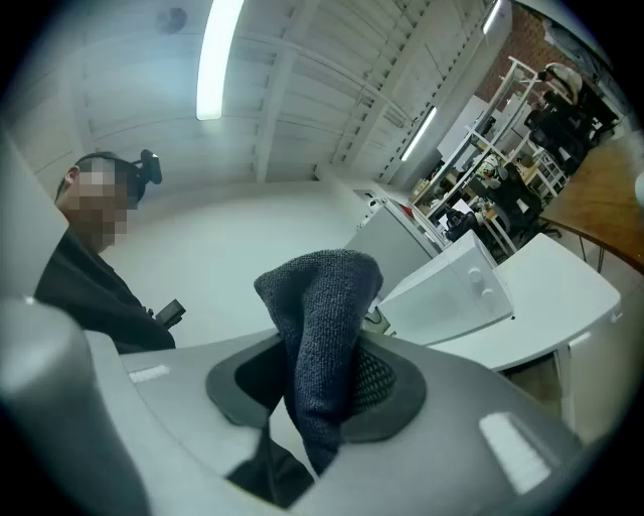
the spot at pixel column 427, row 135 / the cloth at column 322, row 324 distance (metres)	4.30
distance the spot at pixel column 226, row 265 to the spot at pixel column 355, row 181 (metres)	1.97
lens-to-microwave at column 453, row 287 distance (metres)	0.38
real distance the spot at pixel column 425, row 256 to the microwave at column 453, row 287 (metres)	0.58
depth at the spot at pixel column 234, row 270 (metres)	1.01
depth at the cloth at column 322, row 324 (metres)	0.08
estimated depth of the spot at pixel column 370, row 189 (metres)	2.10
